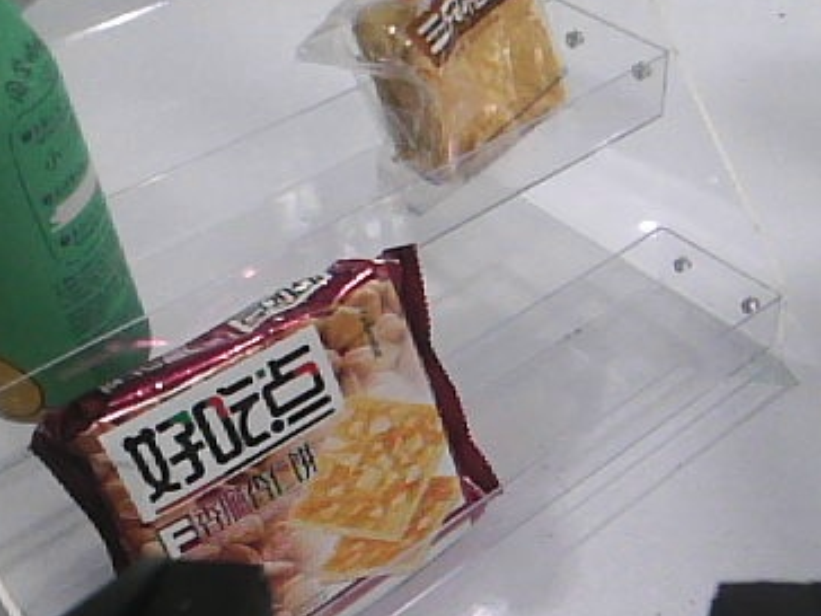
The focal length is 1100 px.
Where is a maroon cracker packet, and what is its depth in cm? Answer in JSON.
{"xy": [296, 441], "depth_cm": 38.5}
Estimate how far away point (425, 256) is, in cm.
60.7
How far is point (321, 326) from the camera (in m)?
0.380
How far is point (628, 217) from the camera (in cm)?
62.1
